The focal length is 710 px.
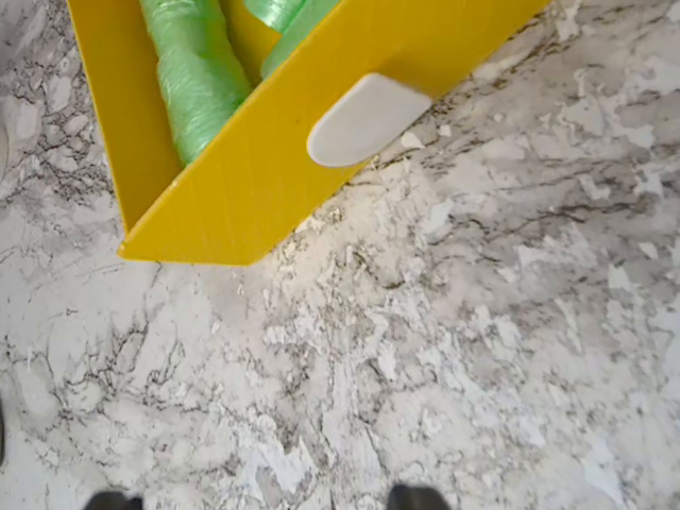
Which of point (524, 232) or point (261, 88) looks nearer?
point (261, 88)

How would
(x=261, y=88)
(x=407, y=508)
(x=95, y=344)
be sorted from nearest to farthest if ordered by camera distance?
(x=407, y=508), (x=261, y=88), (x=95, y=344)

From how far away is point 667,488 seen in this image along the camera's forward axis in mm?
204

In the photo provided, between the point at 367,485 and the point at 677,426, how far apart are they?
0.101m

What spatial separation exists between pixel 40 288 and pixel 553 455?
305 mm

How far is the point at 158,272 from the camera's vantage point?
1.127 feet

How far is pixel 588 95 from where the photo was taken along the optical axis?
220mm

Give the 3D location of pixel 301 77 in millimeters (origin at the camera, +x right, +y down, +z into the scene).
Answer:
(-12, -50, 207)

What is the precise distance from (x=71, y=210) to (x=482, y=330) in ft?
0.856

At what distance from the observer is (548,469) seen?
0.732ft

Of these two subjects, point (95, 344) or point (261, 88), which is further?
point (95, 344)

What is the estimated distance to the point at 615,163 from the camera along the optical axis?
21.5 cm

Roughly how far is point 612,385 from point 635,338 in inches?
0.54

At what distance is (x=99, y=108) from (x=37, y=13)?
22.8 centimetres

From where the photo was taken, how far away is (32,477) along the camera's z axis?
39.9 centimetres

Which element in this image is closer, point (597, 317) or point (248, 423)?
point (597, 317)

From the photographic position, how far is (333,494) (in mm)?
270

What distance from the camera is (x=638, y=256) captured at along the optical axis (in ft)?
0.691

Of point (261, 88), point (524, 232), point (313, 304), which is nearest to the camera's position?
point (261, 88)

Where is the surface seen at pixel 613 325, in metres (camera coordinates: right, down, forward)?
(0.073, 0.016, 0.214)

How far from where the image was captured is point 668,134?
206 mm

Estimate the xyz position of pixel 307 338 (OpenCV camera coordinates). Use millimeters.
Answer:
(-14, 28, 281)

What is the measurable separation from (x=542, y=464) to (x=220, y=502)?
13.8 centimetres
